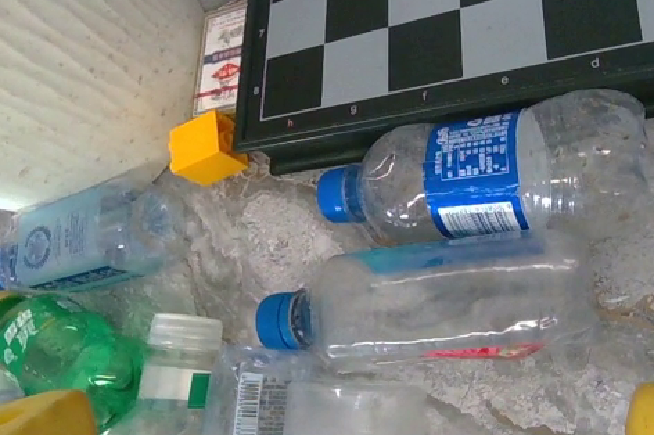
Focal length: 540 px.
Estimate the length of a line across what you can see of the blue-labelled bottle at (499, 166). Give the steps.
Real span ≈ 15.1 cm
Edge pixels: (328, 171), (642, 162)
Apparent span = √((642 − 328)² + (171 − 162)²) = 314 px
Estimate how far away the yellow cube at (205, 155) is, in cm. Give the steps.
Real span ≈ 4.2 cm
Edge pixels: (191, 120), (216, 180)
Apparent span = √((216 − 191)² + (180 − 120)²) = 65 px
Distance = focal length × real span / apparent span = 540 × 4.2 / 65 = 34.9 cm
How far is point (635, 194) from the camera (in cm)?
21.1
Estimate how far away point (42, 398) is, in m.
0.09
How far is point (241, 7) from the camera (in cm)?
38.2
